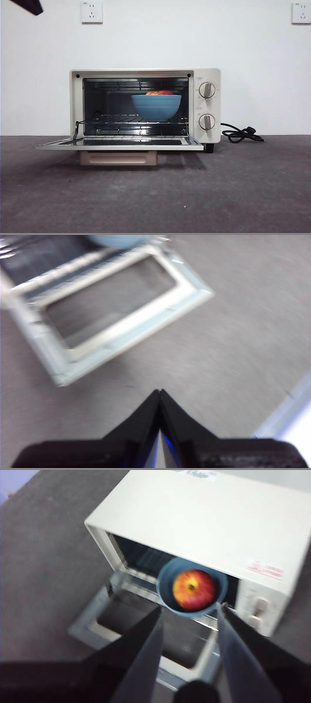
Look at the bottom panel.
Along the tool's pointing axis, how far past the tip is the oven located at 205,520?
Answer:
approx. 32.0 centimeters
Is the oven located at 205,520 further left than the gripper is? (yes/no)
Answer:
no
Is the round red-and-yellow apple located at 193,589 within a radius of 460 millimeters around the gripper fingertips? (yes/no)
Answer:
yes
